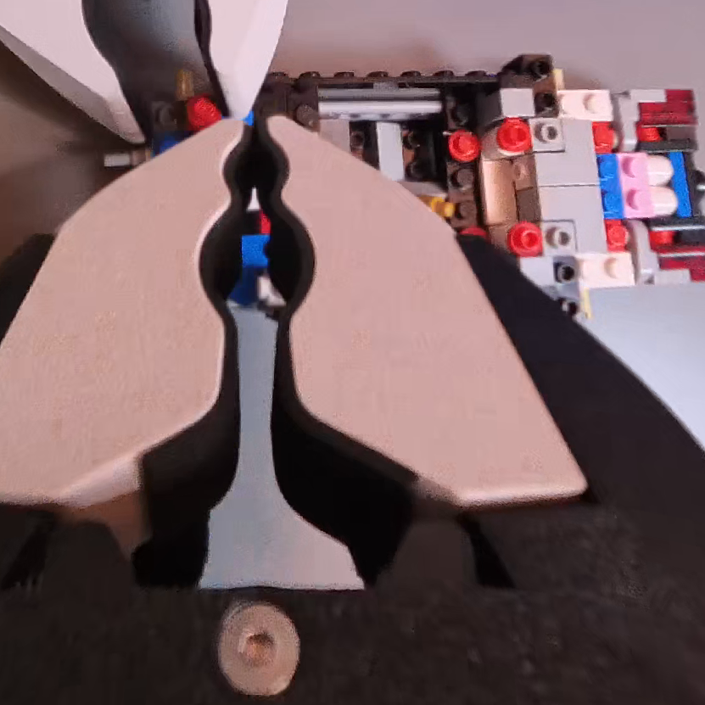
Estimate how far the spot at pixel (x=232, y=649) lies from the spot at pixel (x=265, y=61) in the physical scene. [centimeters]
11.4 cm
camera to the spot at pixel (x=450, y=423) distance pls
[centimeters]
7.6 cm
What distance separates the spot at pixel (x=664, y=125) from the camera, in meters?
0.173 m
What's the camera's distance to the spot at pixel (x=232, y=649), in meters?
0.058 m
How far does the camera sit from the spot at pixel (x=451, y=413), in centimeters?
7.7 cm
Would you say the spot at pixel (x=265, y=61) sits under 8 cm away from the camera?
No
